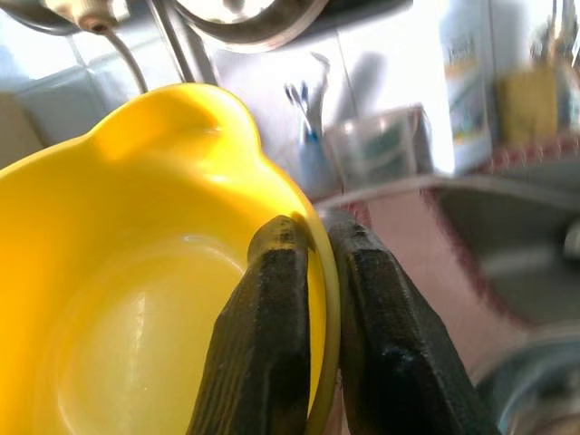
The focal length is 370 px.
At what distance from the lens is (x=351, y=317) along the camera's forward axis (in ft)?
0.223

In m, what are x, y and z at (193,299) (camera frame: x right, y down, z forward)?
(-0.035, 0.031, 0.132)

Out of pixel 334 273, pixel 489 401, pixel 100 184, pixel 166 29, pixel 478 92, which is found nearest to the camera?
pixel 334 273

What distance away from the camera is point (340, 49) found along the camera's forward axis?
50.2 cm

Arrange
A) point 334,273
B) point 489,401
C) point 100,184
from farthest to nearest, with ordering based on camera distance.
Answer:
point 489,401 → point 100,184 → point 334,273

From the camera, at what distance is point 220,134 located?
0.407 ft

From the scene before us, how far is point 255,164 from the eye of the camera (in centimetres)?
11.0

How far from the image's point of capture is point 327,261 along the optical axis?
0.258 ft

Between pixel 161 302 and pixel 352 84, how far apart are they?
0.460 metres

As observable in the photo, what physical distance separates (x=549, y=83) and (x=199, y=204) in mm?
509

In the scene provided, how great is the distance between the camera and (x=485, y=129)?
44.6 centimetres

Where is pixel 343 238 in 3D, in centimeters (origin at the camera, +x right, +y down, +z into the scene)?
(1.2, 0.6, 8.1)

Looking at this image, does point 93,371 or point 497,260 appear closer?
point 93,371

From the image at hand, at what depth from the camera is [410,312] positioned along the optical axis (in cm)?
6.2

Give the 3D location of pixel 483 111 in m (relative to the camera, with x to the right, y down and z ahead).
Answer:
(0.232, -0.122, 0.438)

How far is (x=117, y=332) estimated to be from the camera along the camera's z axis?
13.3 cm

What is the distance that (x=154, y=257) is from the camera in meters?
0.141

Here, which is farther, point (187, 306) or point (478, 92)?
point (478, 92)

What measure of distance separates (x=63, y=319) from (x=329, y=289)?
0.360 ft

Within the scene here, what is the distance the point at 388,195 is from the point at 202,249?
0.359 meters

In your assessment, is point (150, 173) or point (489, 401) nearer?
point (150, 173)

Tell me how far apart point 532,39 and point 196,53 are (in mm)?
451

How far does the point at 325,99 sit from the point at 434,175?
0.619 feet
